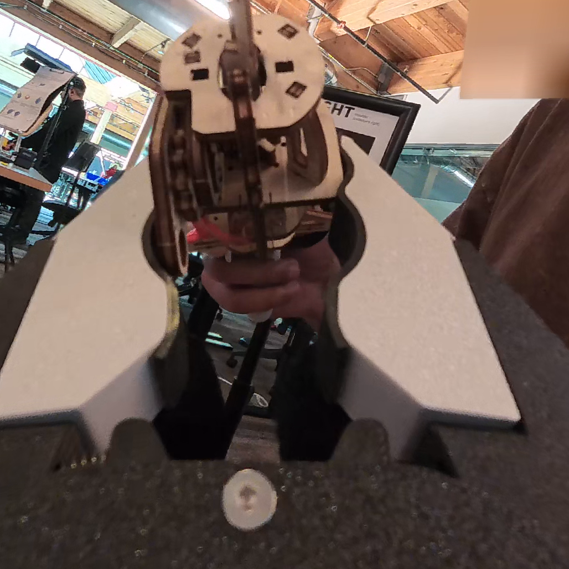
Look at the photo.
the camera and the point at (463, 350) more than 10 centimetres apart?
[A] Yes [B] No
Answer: B
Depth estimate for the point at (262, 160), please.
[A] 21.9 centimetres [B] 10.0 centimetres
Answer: B
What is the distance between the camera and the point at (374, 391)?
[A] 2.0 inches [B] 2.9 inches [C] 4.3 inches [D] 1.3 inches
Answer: B
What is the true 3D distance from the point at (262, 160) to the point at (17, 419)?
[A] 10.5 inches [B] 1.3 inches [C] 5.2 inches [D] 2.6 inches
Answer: D
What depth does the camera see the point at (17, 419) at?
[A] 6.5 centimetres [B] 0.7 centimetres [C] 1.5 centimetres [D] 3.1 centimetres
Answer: A
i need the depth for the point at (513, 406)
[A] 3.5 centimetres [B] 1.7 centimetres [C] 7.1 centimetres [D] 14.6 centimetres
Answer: C
